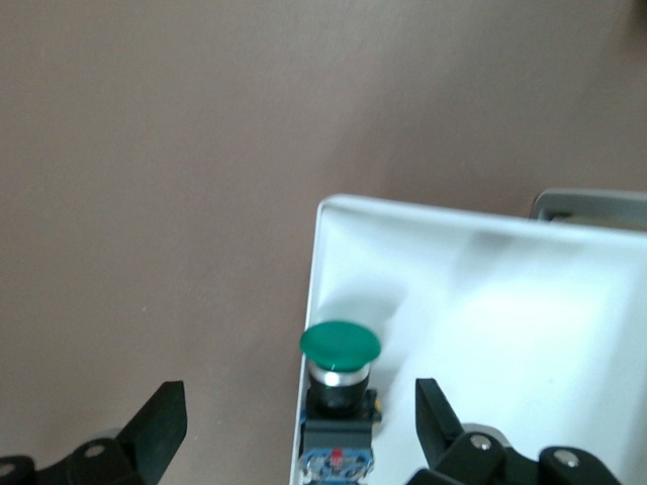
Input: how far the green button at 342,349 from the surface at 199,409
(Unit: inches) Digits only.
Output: 7.3
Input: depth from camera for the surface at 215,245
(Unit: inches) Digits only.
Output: 11.3
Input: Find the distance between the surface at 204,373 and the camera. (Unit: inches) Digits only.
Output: 12.2
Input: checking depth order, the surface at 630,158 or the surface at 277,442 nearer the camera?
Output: surface at 630,158
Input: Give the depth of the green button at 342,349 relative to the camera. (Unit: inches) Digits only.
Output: 7.6
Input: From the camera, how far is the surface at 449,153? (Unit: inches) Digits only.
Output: 10.5
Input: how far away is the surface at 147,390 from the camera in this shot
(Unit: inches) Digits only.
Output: 12.4
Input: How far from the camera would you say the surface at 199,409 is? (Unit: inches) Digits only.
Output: 12.5
